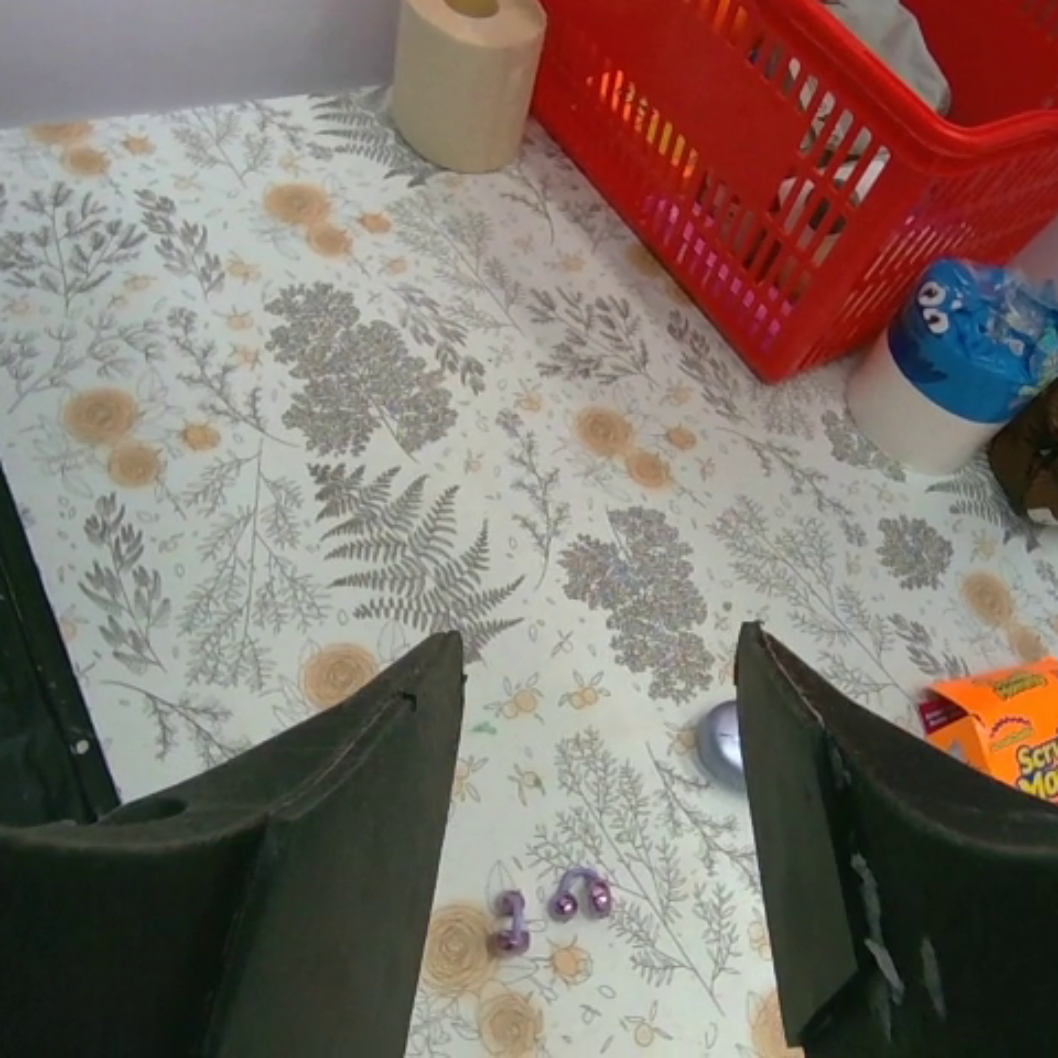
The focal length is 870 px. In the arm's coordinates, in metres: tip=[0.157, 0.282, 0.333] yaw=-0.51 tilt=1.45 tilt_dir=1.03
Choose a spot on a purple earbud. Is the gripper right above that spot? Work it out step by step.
Purple earbud: at (510, 942)
Spot straight below the gripper: (448, 931)
Offset right in the picture ≈ 0.028 m
Offset up in the picture ≈ -0.005 m
Picture right, in the arm's axes = (cos(yaw), sin(yaw)) = (cos(-0.51), sin(-0.51)) = (0.873, -0.488)
Picture up, in the arm's axes = (-sin(yaw), cos(yaw)) = (0.488, 0.873)
Move = offset right × picture right + offset up × picture up = 0.028 × (0.873, -0.488) + (-0.005) × (0.488, 0.873) = (0.022, -0.018) m
New position = tip + move = (0.157, 0.282) + (0.022, -0.018) = (0.179, 0.264) m
Distance to move = √(0.022² + (-0.018)²) = 0.028 m
Lined up (within 0.02 m)? 0.028 ≥ 0.02, so no
